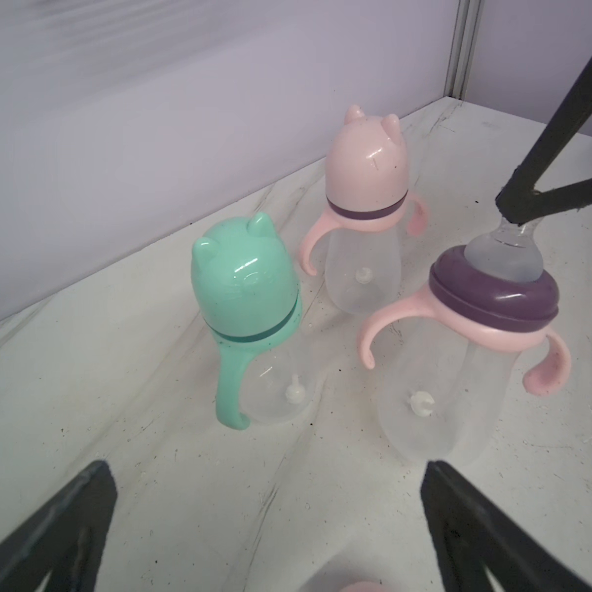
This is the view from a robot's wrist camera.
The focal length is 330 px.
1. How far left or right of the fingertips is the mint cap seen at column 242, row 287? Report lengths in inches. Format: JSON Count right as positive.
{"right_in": -0.7}
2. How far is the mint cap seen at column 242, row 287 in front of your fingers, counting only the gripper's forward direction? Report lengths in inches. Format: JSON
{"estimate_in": 4.2}
